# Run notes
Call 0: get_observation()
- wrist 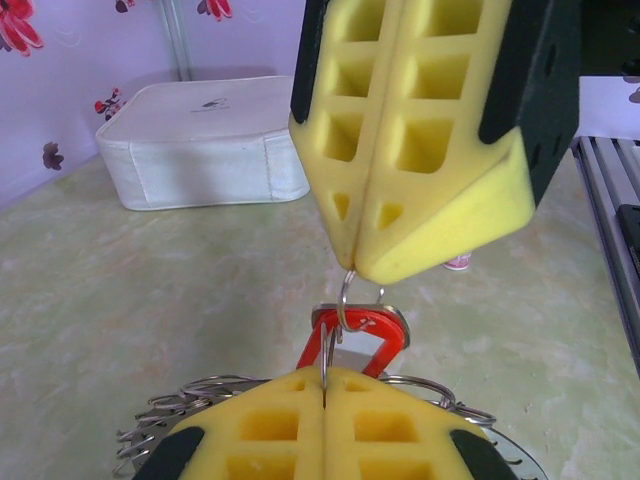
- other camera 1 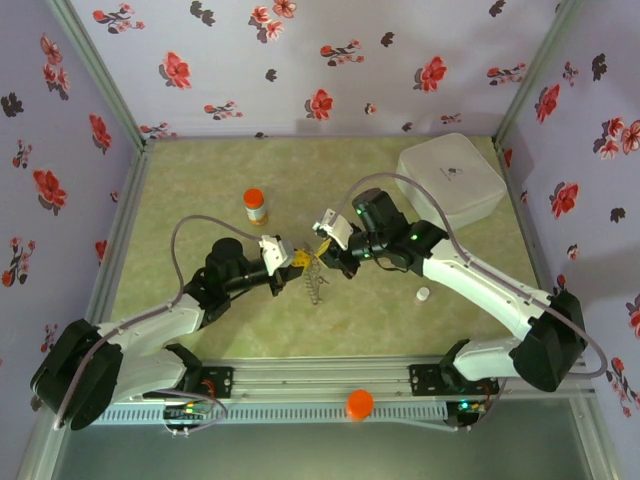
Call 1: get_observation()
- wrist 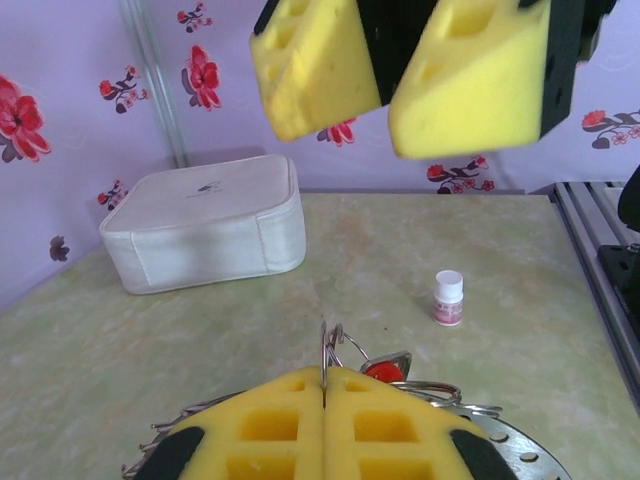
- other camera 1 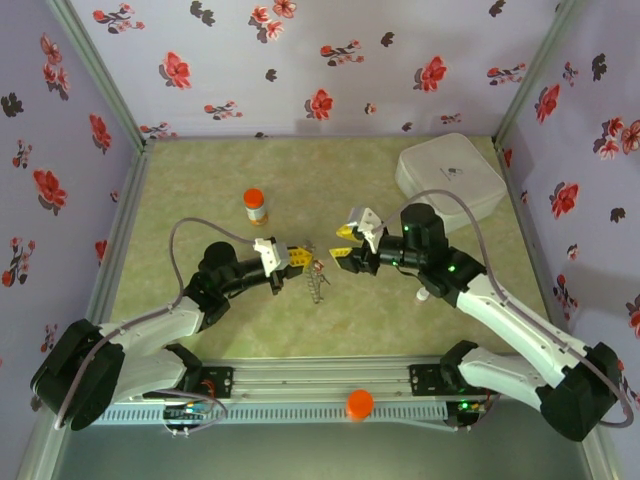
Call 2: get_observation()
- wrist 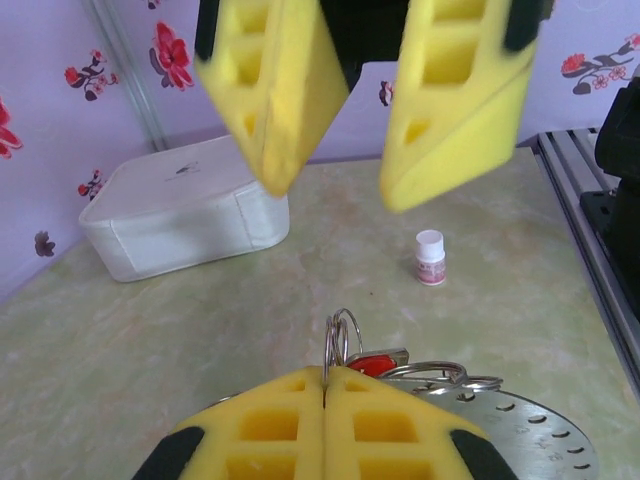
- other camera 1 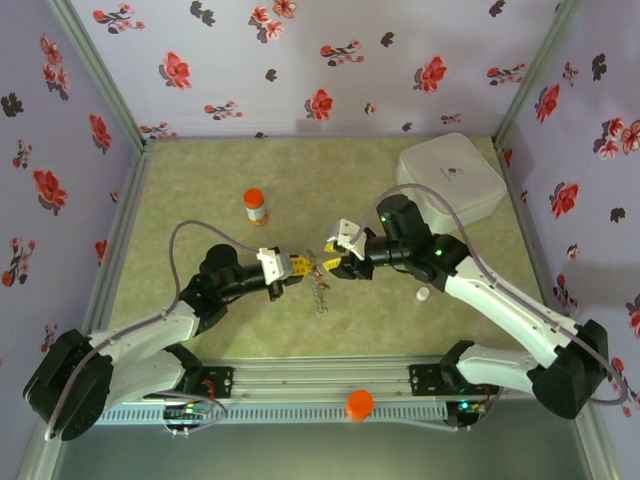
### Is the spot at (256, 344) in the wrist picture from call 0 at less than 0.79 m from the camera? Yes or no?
yes

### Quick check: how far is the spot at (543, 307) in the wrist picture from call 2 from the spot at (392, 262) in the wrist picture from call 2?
roughly 0.154 m

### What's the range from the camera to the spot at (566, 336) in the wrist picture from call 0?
roughly 0.313 m

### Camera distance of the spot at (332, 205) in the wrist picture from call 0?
roughly 0.085 m

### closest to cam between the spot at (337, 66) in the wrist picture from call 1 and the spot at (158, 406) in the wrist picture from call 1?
the spot at (337, 66) in the wrist picture from call 1

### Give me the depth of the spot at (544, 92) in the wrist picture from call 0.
roughly 0.067 m

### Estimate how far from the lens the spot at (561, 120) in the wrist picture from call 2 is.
roughly 0.621 m

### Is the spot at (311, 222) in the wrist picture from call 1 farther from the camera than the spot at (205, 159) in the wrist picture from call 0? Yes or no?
yes

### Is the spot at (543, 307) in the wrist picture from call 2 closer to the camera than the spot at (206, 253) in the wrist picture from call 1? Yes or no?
yes

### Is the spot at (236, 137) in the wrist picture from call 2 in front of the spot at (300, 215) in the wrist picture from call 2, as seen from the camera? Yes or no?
yes

